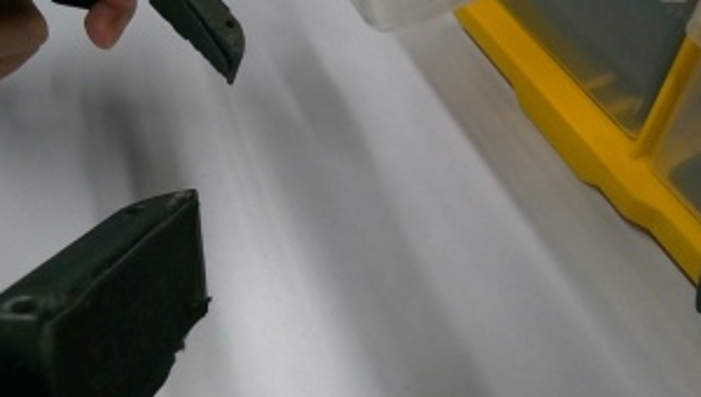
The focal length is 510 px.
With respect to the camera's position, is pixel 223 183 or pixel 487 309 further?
pixel 223 183

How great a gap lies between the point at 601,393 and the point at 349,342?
89mm

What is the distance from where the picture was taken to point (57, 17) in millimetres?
331

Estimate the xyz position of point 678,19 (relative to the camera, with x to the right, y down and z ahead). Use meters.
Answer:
(0.099, -0.054, 0.141)

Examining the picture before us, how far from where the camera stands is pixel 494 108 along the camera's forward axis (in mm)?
239

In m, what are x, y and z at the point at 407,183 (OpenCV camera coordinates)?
(0.026, -0.007, 0.224)

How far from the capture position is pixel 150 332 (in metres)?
0.075

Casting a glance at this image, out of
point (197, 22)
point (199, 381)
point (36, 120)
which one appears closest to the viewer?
point (197, 22)

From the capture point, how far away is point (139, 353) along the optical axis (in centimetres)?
7.3

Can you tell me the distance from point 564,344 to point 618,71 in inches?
4.03

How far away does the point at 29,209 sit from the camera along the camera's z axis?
24.9 centimetres

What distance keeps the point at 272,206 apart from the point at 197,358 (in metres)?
0.068

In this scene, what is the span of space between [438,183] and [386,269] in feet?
0.151

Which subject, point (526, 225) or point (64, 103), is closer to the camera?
point (526, 225)

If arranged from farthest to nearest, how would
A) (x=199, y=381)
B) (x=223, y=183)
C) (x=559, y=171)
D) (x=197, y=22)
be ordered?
1. (x=223, y=183)
2. (x=559, y=171)
3. (x=199, y=381)
4. (x=197, y=22)

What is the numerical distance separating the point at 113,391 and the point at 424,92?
211mm

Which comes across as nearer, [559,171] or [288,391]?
[288,391]

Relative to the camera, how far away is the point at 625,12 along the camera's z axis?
0.539 ft

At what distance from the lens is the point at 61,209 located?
0.246 metres

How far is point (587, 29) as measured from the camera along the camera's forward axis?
187mm

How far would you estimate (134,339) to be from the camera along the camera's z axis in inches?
2.81

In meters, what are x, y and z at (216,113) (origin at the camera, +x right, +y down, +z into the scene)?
(-0.068, -0.044, 0.265)

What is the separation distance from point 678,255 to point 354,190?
13.0 centimetres
